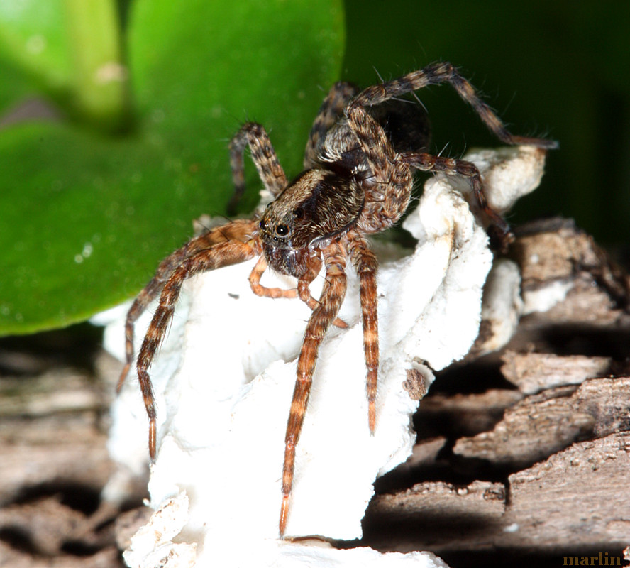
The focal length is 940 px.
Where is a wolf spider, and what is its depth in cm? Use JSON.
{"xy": [321, 226], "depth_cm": 4.3}
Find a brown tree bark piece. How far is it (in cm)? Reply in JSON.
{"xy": [550, 369], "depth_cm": 3.7}
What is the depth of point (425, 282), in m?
0.035
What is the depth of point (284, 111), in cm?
4.4
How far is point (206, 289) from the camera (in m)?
0.039
